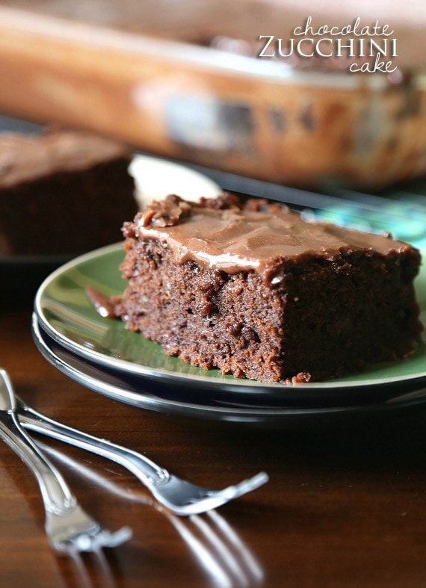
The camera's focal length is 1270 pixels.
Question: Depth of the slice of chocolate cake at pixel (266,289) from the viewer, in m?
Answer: 0.376 metres

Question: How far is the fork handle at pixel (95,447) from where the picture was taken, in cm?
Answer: 36.7 centimetres

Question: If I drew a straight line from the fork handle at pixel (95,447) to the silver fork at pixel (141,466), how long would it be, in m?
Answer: 0.019 metres

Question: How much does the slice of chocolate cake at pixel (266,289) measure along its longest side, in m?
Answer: 0.092 metres

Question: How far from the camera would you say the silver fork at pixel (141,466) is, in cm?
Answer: 35.4 centimetres

